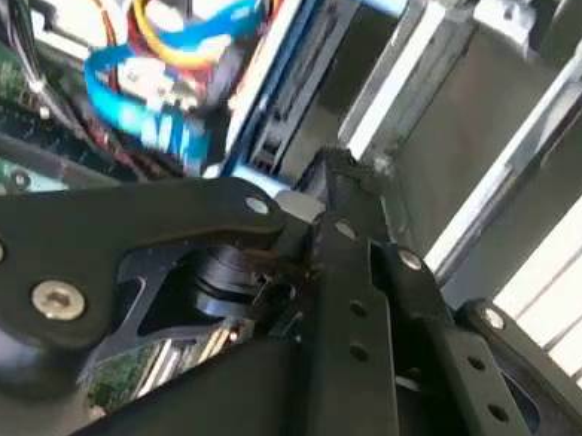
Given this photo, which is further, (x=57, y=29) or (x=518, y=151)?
(x=57, y=29)

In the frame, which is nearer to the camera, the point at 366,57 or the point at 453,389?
the point at 453,389

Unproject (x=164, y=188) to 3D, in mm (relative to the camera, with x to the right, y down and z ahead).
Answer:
(-22, -5, 103)

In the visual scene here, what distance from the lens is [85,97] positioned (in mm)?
276

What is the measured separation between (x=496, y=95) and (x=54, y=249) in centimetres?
20.8

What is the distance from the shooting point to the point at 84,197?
91mm

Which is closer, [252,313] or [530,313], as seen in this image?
[252,313]

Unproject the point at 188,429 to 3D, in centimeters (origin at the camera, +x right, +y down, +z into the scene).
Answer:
(-1.2, 2.4, 6.7)

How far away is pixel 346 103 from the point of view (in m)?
0.189

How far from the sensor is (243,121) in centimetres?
19.5

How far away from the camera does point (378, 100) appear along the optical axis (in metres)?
0.185

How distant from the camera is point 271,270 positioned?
109 mm

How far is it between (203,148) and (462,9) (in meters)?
0.084

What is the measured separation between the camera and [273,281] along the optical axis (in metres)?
0.107

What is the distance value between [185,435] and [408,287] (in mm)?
61

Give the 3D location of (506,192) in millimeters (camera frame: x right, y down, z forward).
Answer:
(67, -8, 182)

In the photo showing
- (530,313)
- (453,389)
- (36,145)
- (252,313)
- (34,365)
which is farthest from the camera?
(530,313)

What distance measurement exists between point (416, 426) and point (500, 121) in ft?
0.571

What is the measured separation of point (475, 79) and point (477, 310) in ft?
0.622

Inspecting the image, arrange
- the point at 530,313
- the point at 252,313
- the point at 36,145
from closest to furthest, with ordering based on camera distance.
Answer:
the point at 252,313 < the point at 36,145 < the point at 530,313

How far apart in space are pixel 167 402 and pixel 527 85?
0.174 meters

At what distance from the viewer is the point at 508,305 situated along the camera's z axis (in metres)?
0.423

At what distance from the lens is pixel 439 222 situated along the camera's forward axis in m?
0.260
